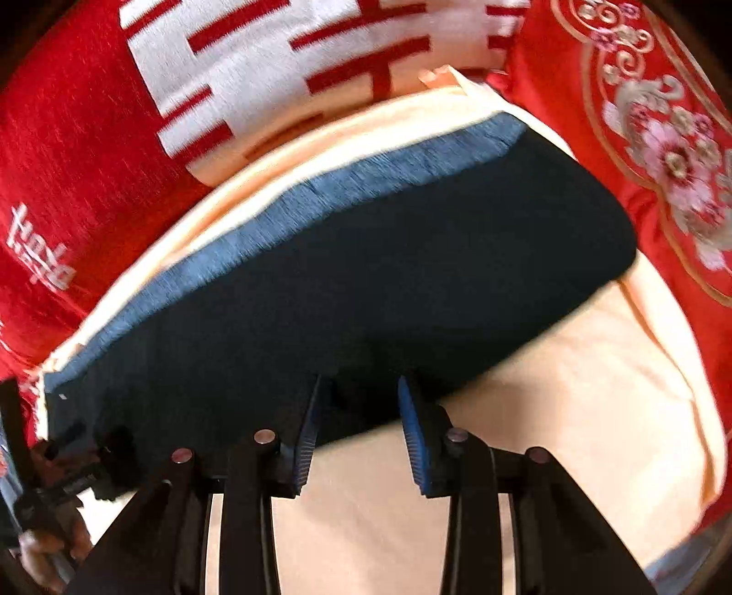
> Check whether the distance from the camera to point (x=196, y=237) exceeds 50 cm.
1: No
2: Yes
1
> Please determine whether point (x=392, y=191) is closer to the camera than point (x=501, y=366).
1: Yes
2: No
2
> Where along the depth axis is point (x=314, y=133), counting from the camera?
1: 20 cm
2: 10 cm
1
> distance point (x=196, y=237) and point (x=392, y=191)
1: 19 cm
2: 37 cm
1
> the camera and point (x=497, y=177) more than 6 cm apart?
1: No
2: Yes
2
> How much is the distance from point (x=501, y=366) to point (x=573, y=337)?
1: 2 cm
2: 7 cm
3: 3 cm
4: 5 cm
4
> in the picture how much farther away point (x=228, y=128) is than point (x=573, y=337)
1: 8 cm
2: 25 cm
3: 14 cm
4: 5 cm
4
